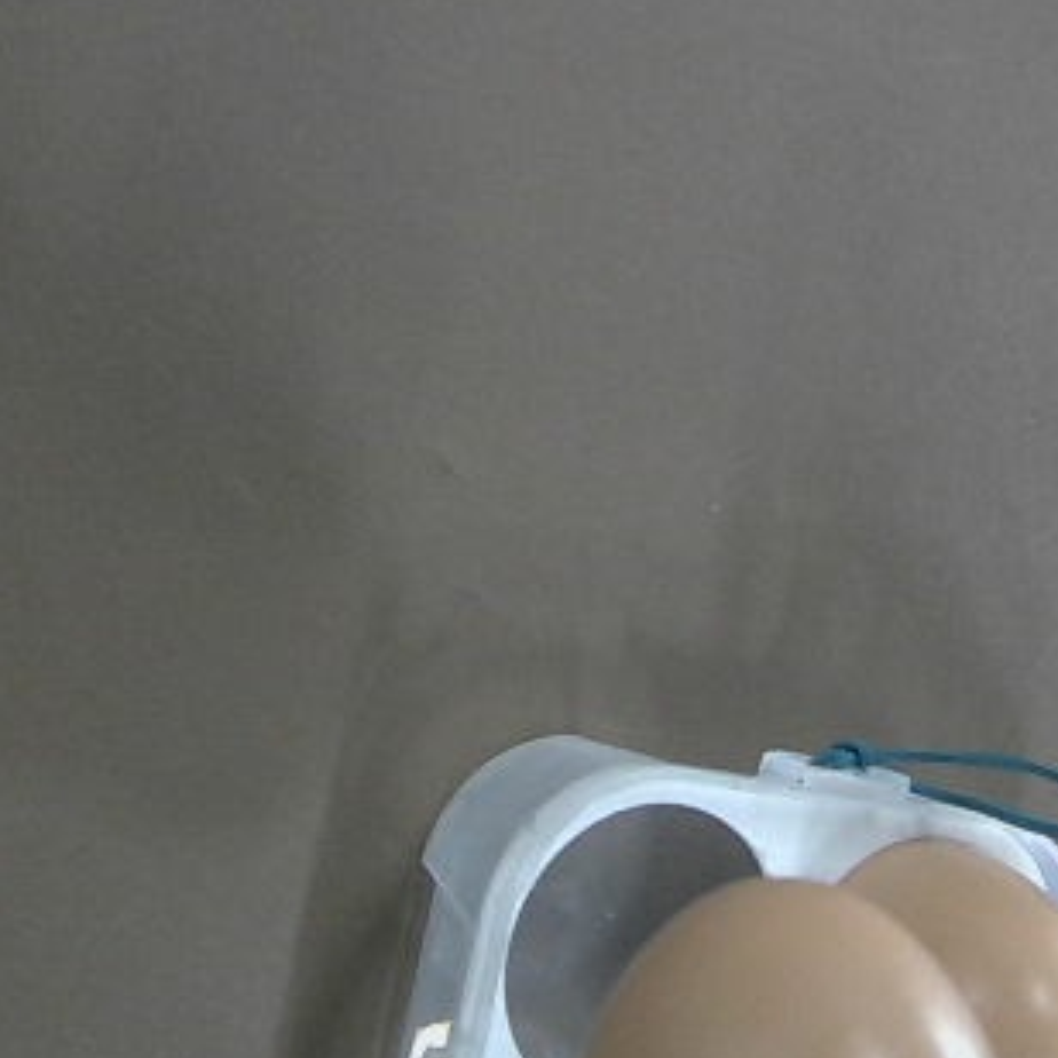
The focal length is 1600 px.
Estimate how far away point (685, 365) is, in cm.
26.5
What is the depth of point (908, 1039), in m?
0.152
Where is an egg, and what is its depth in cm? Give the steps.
Location: (784, 1042)
Edges: (595, 1033), (980, 1033)
Apparent size = 980 - 595 = 385 px
Actual size ~ 3.8 cm
Distance from the camera = focal length * actual size / apparent size = 1600 * 3.8 / 385 = 15.8 cm
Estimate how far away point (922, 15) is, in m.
0.288
